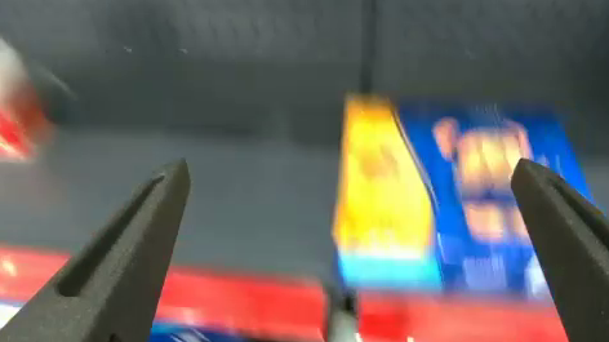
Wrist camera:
The depth of the surface at (426, 137) is 30.3 cm.
For the surface at (155, 84) versus the surface at (592, 231), the deeper object is the surface at (155, 84).
The surface at (351, 75) is at a depth of 46.6 cm.
In the real scene, the surface at (212, 44) and the surface at (416, 143) are separated by 30.9 cm, point to point.
